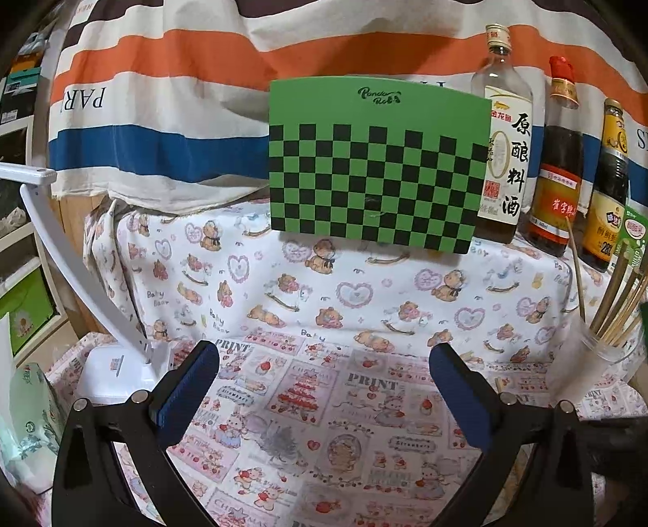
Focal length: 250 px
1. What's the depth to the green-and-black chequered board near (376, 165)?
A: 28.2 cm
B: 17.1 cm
B
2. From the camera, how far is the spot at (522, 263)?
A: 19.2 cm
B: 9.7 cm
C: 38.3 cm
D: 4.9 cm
A
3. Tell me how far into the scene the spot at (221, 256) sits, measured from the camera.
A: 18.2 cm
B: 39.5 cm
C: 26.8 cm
C
